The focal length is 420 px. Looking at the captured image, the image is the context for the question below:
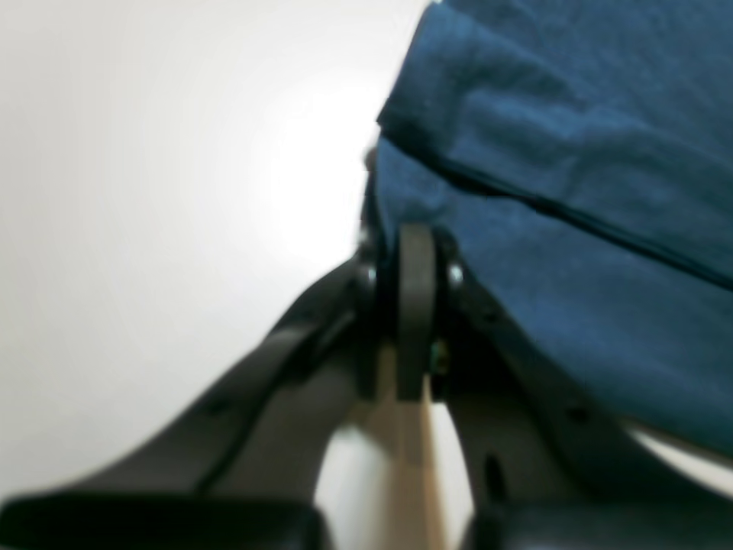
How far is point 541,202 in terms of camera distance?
0.491ft

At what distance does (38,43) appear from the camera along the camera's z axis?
151 millimetres

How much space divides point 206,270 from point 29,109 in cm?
8.1

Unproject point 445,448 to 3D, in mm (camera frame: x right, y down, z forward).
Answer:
(26, 56, 131)

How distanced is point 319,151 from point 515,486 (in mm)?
121

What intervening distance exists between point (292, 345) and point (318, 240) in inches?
2.77

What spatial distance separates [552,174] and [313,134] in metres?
0.088

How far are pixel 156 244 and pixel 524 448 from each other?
4.86 inches

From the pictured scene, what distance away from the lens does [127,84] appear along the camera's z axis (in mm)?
150

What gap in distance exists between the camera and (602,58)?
6.59 inches

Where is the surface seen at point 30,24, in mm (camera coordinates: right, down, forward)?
(-117, -88, 153)

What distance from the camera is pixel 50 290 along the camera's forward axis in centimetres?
13.2

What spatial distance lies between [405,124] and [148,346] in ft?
0.361

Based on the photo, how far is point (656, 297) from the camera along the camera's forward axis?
14.5 centimetres

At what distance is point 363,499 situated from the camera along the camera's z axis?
0.126 m

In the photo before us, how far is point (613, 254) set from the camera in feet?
0.485

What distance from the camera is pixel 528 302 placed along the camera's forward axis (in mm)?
139

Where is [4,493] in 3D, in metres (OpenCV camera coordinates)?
(-0.100, 0.061, 0.120)
